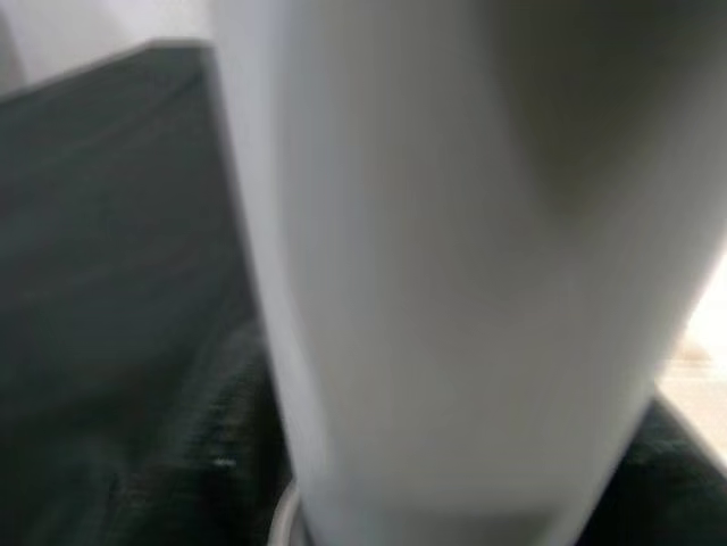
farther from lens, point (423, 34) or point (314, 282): point (314, 282)
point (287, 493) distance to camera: 6.4 centimeters
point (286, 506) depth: 6.2 centimeters
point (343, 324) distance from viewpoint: 6.3 centimeters
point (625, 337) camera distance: 6.0 centimeters
